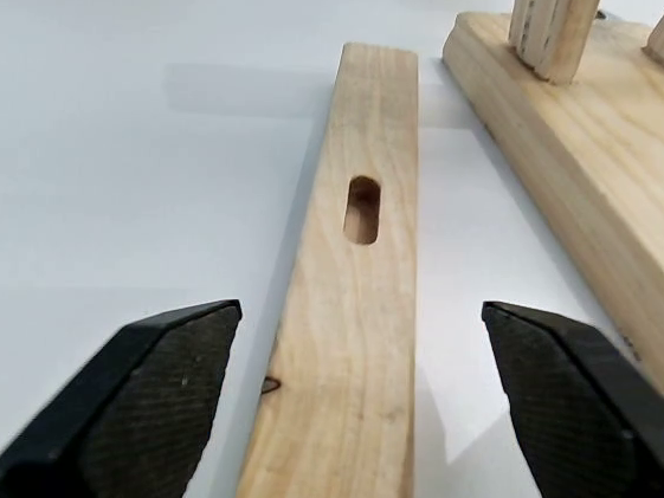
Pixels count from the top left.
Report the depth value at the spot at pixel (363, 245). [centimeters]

11.5 cm

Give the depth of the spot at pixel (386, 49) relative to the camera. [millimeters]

180 mm

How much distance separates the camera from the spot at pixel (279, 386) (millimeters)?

85 mm

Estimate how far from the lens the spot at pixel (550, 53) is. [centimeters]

17.0 cm

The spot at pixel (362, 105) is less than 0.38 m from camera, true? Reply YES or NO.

YES

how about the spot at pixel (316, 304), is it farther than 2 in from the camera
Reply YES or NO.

YES

